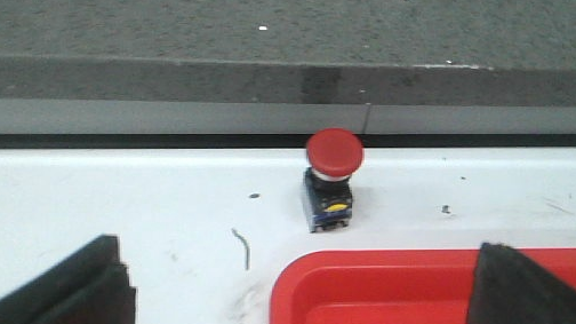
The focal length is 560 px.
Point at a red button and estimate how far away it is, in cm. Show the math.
Location: (335, 153)
Endpoints: (308, 153), (362, 153)
Span in pixels = 362 - 308 = 54 px
Actual span: about 3.6 cm
Depth = focal length * actual span / span in pixels = 560 * 3.6 / 54 = 37.3 cm
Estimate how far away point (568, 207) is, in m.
0.438
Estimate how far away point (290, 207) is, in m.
0.426
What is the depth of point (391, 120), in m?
0.453
